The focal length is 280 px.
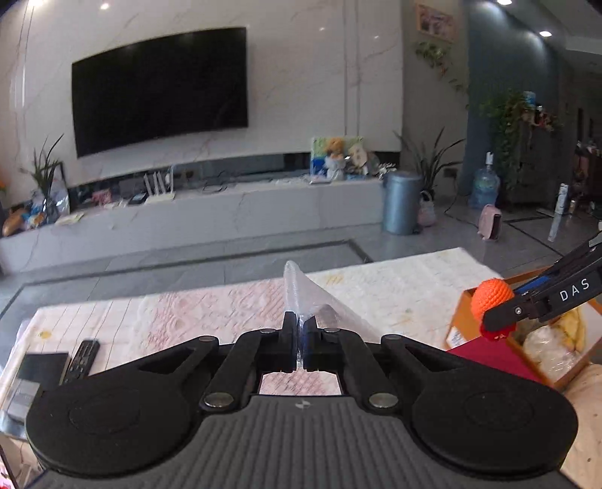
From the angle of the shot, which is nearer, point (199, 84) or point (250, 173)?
point (199, 84)

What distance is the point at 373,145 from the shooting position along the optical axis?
1.859 m

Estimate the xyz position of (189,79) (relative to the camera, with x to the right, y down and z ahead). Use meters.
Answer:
(-0.666, -1.056, 1.307)

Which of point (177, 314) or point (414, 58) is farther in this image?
point (414, 58)

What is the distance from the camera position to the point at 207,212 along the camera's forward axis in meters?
1.588

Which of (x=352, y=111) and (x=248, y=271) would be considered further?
(x=352, y=111)

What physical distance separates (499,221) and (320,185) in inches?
49.11

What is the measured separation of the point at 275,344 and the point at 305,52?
6.319 feet

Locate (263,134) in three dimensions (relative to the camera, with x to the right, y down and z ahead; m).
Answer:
(-0.248, -0.795, 1.668)

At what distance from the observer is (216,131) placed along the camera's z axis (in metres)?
1.587

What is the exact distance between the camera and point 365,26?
142.7 centimetres

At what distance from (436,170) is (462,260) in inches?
59.40

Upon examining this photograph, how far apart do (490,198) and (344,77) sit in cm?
161.4

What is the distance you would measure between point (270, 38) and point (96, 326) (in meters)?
1.812

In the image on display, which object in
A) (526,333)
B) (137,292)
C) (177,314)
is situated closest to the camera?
(526,333)

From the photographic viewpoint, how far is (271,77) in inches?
58.77

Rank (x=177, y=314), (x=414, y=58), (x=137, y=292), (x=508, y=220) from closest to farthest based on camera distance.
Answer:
(x=177, y=314)
(x=137, y=292)
(x=414, y=58)
(x=508, y=220)

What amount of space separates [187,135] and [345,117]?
107.4 cm

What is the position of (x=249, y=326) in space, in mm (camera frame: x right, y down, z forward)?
(-86, 118, 440)

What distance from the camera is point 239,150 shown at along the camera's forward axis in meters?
1.684

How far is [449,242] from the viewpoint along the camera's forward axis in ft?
5.250

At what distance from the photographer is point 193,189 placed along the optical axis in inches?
64.99

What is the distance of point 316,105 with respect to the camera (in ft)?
5.398
